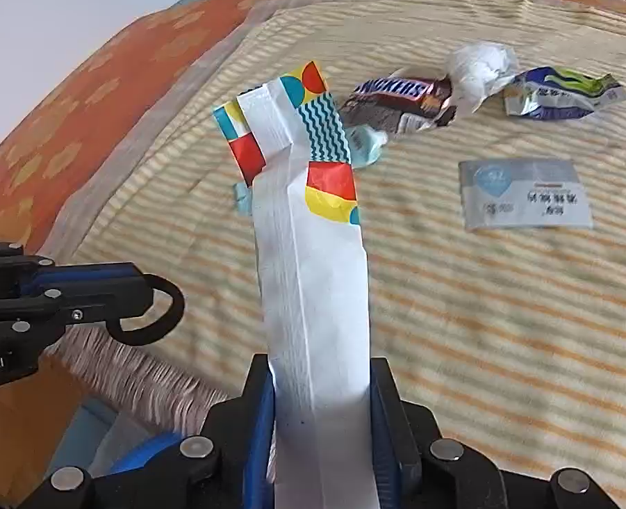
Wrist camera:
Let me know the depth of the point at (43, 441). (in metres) 0.594m from the camera.
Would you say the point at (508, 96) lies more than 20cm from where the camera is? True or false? true
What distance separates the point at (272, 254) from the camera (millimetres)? The camera is 120mm from the point at (272, 254).
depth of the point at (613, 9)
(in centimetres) Close to 38.1cm.
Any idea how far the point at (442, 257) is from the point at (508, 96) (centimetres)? Around 14.6cm.
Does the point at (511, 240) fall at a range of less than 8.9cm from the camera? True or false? false
